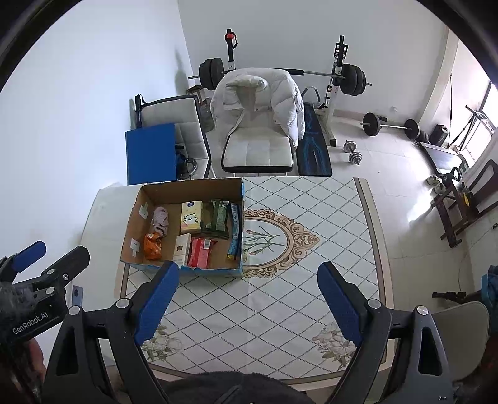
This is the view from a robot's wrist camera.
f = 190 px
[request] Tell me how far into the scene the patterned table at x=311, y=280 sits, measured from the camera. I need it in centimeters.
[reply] 47.9 cm
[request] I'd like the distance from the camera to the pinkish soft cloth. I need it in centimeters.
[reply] 53.9 cm
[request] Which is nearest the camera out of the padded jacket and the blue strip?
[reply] the blue strip
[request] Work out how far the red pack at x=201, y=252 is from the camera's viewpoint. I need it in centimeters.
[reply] 50.1 cm
